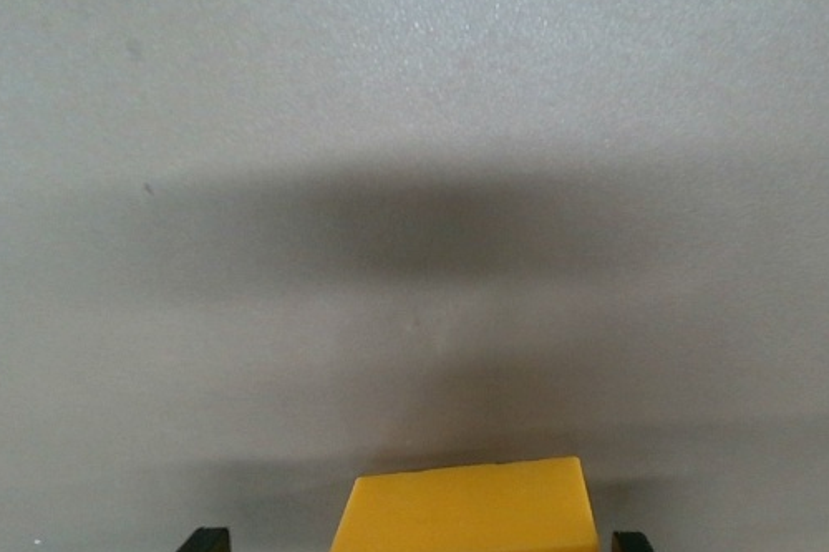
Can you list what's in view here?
Yellow block, two dark gripper tips, grey surface

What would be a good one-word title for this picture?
Yellow

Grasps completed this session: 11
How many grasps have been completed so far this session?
So far, 11 grasps have been completed this session.

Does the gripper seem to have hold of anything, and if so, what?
Possibly a yellow block between its fingers

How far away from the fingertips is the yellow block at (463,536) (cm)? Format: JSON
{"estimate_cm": 2}

